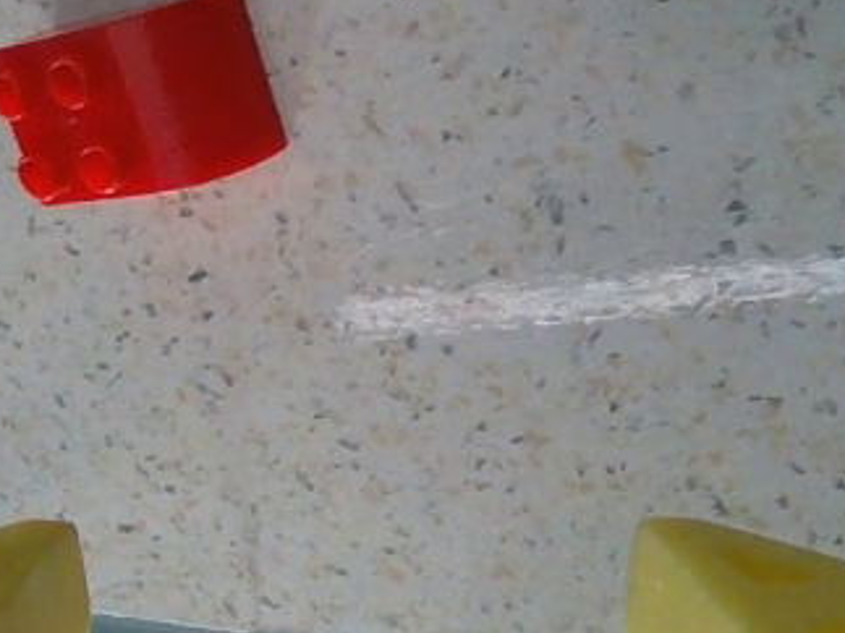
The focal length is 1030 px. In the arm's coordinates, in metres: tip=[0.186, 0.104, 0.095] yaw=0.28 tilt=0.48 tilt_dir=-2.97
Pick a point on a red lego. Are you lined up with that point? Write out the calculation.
Red lego: pixel (153, 100)
Where the gripper would land: (603, 205)
Error right in the picture ≈ -0.073 m
Error up in the picture ≈ 0.013 m
Picture right, in the arm's axes = (cos(yaw), sin(yaw)) = (cos(0.28), sin(0.28)) = (0.961, 0.276)
Picture up, in the arm's axes = (-sin(yaw), cos(yaw)) = (-0.276, 0.961)
Move = error right × picture right + error up × picture up = -0.073 × (0.961, 0.276) + 0.013 × (-0.276, 0.961) = (-0.074, -0.008) m
New position = tip + move = (0.186, 0.104) + (-0.074, -0.008) = (0.112, 0.096) m
Length of the move = √((-0.074)² + (-0.008)²) = 0.074 m
Lined up (within 0.02 m)? 0.074 ≥ 0.02, so no
